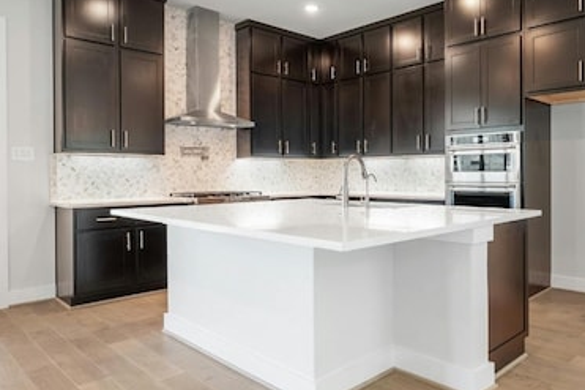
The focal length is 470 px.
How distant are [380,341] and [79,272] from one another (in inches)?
110

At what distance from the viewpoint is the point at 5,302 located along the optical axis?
429cm

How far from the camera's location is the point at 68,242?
4.24 m

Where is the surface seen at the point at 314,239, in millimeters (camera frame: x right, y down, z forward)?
(88, 158, 1702)

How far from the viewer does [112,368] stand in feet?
9.33

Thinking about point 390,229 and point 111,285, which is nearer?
point 390,229

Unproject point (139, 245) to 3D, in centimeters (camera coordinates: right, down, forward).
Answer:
(-139, 46, 452)

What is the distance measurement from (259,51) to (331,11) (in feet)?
3.40

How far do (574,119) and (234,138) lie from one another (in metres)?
3.78

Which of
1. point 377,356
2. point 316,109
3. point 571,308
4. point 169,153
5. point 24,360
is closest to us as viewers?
point 377,356

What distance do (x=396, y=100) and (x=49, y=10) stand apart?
11.9 feet

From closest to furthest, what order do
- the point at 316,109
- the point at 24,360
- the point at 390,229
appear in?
1. the point at 390,229
2. the point at 24,360
3. the point at 316,109

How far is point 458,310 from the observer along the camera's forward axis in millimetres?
2315

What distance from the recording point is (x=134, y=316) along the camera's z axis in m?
3.87

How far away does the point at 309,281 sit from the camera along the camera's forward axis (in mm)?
2220

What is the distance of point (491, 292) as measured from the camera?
241cm

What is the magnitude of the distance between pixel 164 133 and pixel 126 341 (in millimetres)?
2382

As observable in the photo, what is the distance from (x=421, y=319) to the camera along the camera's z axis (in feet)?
8.18

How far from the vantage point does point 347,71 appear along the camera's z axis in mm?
5985

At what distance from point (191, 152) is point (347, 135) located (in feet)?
6.46

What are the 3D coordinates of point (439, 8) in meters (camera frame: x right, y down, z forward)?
(1.62, -2.05, 4.88)

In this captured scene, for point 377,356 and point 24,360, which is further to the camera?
point 24,360

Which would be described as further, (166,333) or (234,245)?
(166,333)
